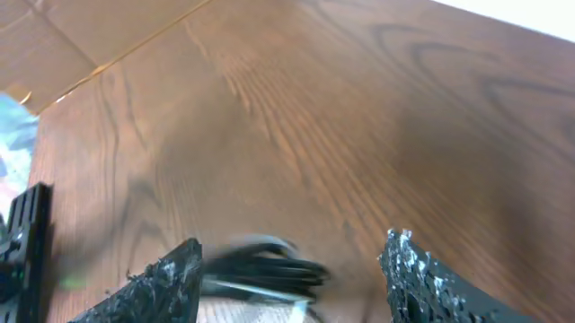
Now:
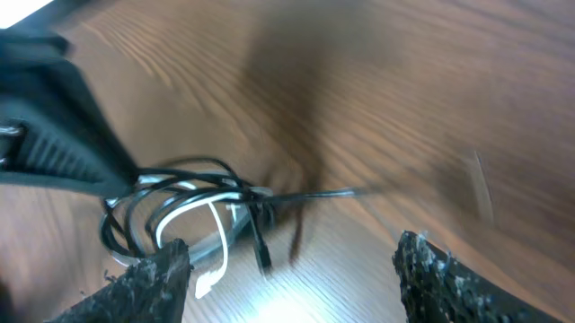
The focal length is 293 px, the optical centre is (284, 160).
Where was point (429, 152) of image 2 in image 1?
[460, 243]
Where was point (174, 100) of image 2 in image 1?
[247, 122]
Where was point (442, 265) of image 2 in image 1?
on the gripper
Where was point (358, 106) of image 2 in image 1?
[407, 181]
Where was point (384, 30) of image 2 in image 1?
[447, 125]
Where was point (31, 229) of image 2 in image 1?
[91, 186]
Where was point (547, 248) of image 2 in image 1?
out of view
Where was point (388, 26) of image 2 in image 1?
[452, 123]
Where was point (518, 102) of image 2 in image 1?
[554, 227]
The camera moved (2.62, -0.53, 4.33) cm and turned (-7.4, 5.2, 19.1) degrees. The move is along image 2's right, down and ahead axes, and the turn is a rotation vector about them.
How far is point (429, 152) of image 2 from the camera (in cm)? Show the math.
In image 1: (460, 243)
Lens distortion: small
With the camera's turn undone = (460, 243) rotated by (7.4, -5.2, -19.1) degrees = (434, 148)
Shift in x = 434 − 429 = 5 px, too small to triangulate
Depth by eye ≈ 23.5 cm
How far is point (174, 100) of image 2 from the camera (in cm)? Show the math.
In image 1: (247, 122)
Lens distortion: small
With the camera's turn undone = (247, 122) rotated by (7.4, -5.2, -19.1) degrees = (202, 102)
Shift in x = 202 − 174 = 28 px
Pixels from centre = 202 − 284 = -82 px
Depth = (focal length × move right − pixels from centre × move ahead) ÷ shift = (293 × 2.62 − (-82) × 4.33) ÷ 28 = (767.66 − (-355.06)) ÷ 28 = 1122.72 ÷ 28 = 40.1 cm
